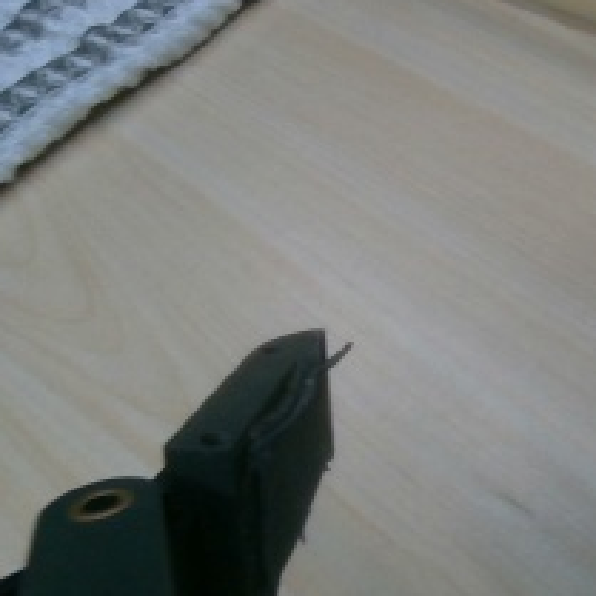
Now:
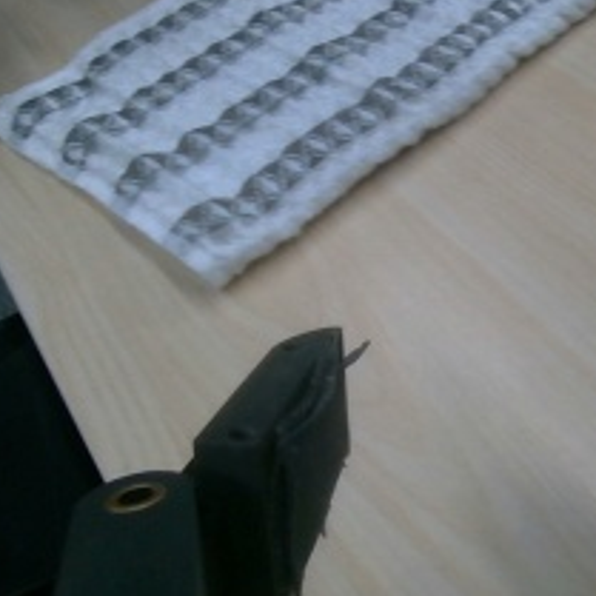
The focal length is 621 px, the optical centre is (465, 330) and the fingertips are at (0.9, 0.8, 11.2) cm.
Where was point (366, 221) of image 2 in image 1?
[85, 161]
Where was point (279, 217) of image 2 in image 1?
out of view
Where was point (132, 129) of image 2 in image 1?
out of view
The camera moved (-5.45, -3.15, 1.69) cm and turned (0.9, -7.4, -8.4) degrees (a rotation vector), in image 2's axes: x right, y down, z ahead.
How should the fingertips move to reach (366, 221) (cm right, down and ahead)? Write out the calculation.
Match in image 1: (85, 161)
Lens distortion: small
Corrected for the turn = (85, 161) rotated by (-0.9, 7.4, 8.4) degrees = (214, 137)
Parallax in x = 214 - 366 = -152 px
Pixels from centre = 214 - 465 = -251 px
Depth = (focal length * move right - pixels from centre * move ahead) / parallax = (621 * (-5.45) - (-251) * 1.69) / (-152) = (-3384.45 - (-424.19)) / (-152) = -2960.26 / (-152) = 19.5 cm
Right of the camera = (x - centre x) * depth / focal length = (366 - 465) * 19.5 / 621 = -3.1 cm
Down from the camera = (y - centre y) * depth / focal length = (221 - 330) * 19.5 / 621 = -3.4 cm
Offset = (right, down, depth) - fingertips = (-3.1, -3.4, 19.5) - (0.9, 0.8, 11.2) = (-4.0, -4.2, 8.3) cm
Would the fingertips close on that exact spot? no
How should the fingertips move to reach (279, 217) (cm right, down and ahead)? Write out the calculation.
Match in image 1: out of view, so can't triangulate
Depth by eye ~ 18.4 cm
Right of the camera = (x - centre x) * depth / focal length = (279 - 465) * 18.4 / 621 = -5.5 cm
Down from the camera = (y - centre y) * depth / focal length = (217 - 330) * 18.4 / 621 = -3.3 cm
Offset = (right, down, depth) - fingertips = (-5.5, -3.3, 18.4) - (0.9, 0.8, 11.2) = (-6.4, -4.1, 7.2) cm
Would the fingertips close on that exact spot? no
